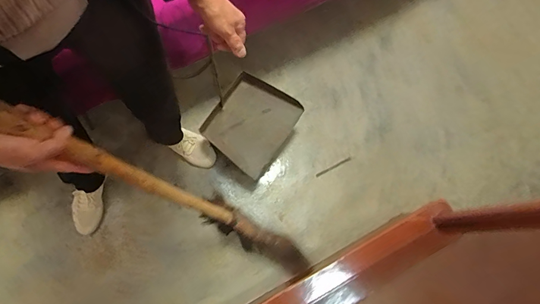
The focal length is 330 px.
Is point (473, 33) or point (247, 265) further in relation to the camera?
point (473, 33)

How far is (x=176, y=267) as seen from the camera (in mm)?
1101

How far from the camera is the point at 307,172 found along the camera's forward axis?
121.0cm

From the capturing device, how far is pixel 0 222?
3.520ft

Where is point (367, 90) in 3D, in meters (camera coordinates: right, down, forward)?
(0.376, -0.239, 1.307)

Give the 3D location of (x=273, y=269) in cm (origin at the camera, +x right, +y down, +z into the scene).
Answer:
(0.9, 37.6, 107.0)

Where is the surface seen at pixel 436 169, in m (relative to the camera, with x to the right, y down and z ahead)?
(0.594, 0.064, 1.229)

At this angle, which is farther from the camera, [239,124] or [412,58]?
[412,58]

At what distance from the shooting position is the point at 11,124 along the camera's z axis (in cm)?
36.6

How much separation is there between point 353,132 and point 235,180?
1.558 ft

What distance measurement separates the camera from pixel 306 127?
1.251 metres

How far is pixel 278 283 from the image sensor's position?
1048 millimetres

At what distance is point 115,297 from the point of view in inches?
42.01

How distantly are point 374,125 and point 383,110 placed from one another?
75 mm

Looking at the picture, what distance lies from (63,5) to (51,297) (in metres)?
1.062

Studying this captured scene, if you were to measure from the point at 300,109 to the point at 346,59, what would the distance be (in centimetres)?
37.2

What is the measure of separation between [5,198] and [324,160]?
1102 millimetres

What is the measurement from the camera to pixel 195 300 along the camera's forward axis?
3.511ft

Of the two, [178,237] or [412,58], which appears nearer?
[178,237]

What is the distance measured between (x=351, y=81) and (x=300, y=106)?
32.3cm

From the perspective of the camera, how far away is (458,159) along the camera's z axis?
1246 millimetres
